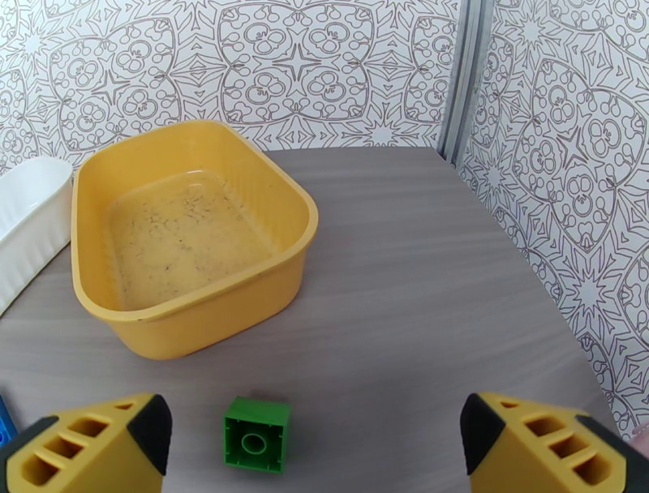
Q1. Please verify whether the lens is less than 20 cm from pixel [526, 194].
(A) No (B) Yes
A1. A

Q2. Please verify whether the lens is less than 30 cm from pixel [356, 391].
(A) Yes (B) No
A2. A

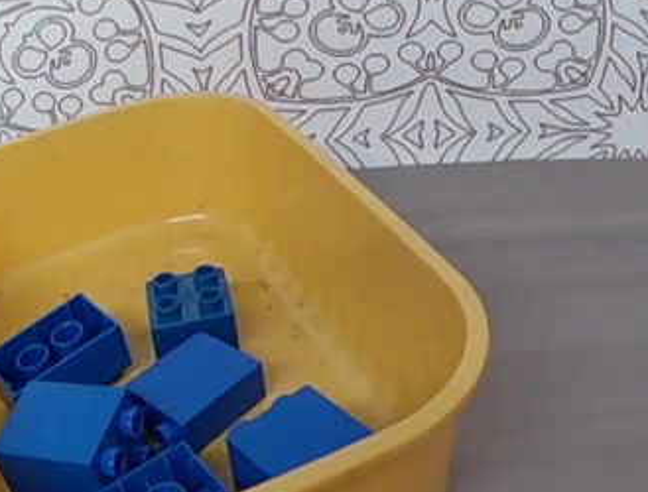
Q3. Please verify whether the lens is less than 30 cm from pixel [40, 58].
(A) No (B) Yes
A3. A

Q4. Please verify whether the lens is less than 22 cm from pixel [22, 50].
(A) No (B) Yes
A4. A

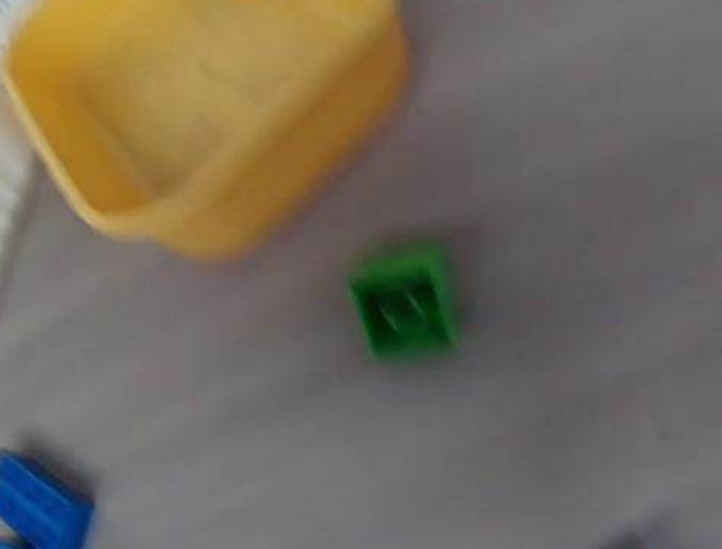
Q5. Please verify whether the lens is less than 14 cm from pixel [443, 370].
(A) No (B) Yes
A5. A

Q6. Please verify whether the lens is less than 60 cm from pixel [325, 233].
(A) Yes (B) No
A6. A

